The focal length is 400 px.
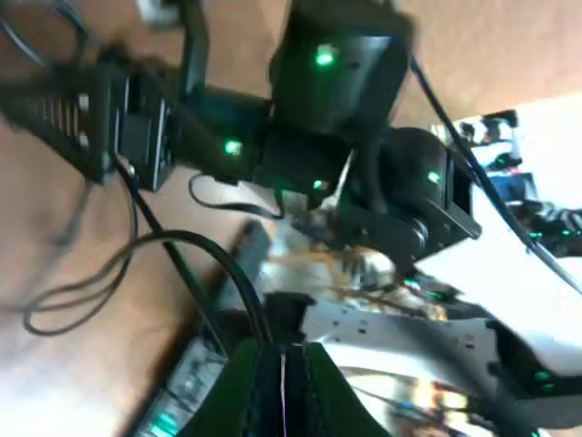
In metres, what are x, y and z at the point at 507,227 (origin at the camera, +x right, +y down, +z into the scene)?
(0.143, 0.006, 0.261)

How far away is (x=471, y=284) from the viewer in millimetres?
265

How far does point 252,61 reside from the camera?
2.335ft

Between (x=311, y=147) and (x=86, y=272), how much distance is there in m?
0.293

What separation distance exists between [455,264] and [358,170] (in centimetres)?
9.0

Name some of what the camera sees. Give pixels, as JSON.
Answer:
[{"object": "black cable", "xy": [241, 279]}]

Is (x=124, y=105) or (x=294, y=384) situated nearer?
(x=294, y=384)

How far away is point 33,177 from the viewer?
356 mm

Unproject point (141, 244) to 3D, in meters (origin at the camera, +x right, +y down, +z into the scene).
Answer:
(-0.174, 0.030, 0.456)

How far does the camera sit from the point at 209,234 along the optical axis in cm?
57.4

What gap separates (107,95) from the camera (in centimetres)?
18.9

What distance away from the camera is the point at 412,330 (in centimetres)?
40.4

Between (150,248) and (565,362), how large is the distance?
1.404 feet

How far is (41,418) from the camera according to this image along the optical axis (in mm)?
349

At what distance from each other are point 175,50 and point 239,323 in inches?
14.71

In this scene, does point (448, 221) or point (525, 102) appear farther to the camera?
point (525, 102)

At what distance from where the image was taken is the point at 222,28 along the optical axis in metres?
0.632

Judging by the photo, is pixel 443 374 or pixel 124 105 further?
pixel 443 374
